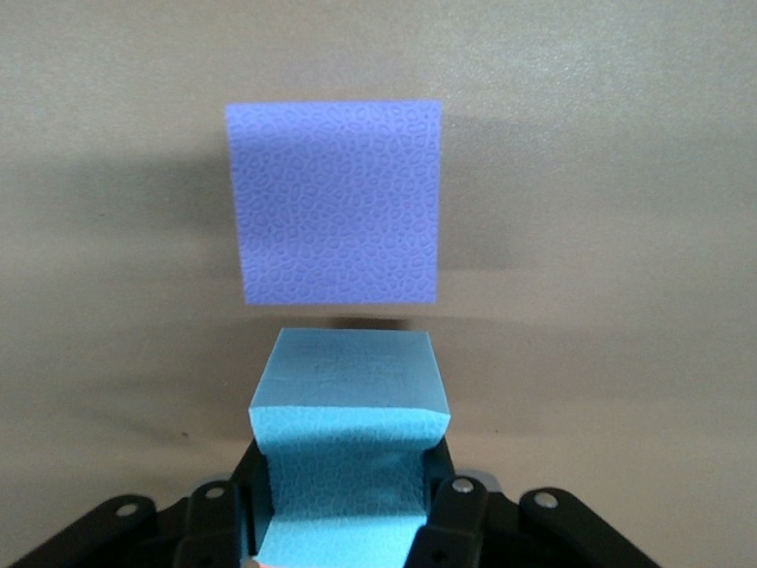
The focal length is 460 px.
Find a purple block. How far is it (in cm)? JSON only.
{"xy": [335, 180], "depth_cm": 13.4}
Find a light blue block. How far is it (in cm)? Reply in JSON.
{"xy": [348, 408], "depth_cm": 13.0}
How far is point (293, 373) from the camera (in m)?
0.147
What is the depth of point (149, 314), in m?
0.212
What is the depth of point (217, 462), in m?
0.238
